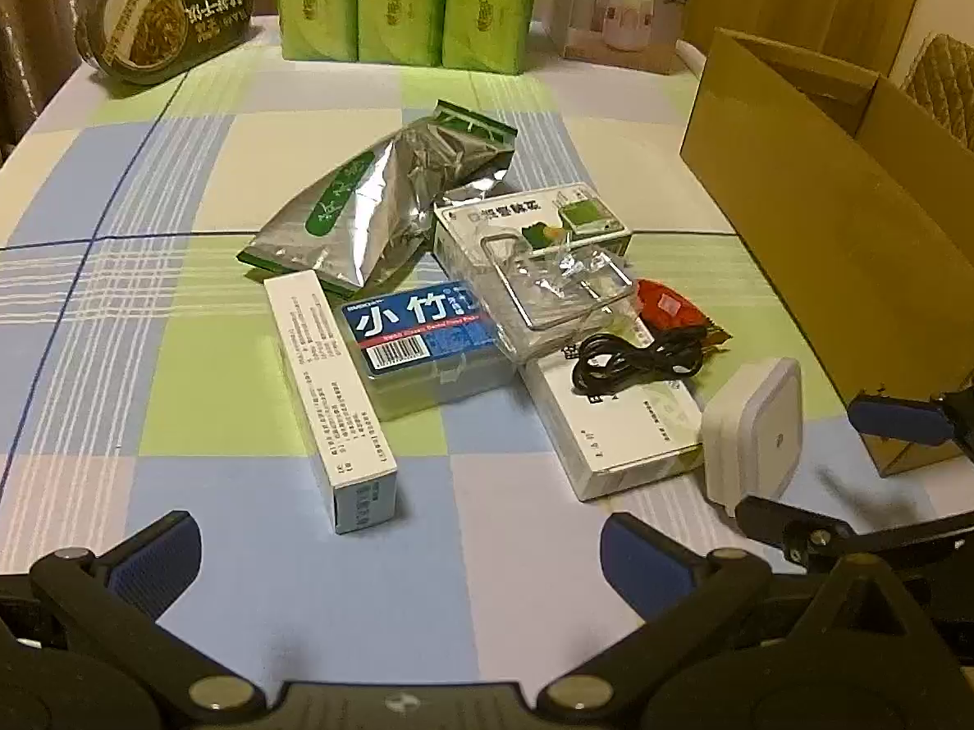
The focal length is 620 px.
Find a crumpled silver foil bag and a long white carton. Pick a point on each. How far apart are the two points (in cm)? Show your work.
Crumpled silver foil bag: pixel (390, 200), depth ≈ 34.1 cm
Long white carton: pixel (332, 405), depth ≈ 24.4 cm
Difference in the image plane ≈ 11.3 cm
Depth difference = 34.1 − 24.4 = 9.7 cm
Straight-line distance = √(difference in the image plane² + depth difference²) = √(11.3² + 9.7²) = 14.9 cm
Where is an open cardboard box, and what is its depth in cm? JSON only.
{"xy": [849, 233], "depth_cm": 28.4}
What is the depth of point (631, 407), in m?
0.267
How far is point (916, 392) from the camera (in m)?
0.239
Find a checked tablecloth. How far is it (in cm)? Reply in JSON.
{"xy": [267, 618], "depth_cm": 22.1}
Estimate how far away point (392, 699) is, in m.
0.060
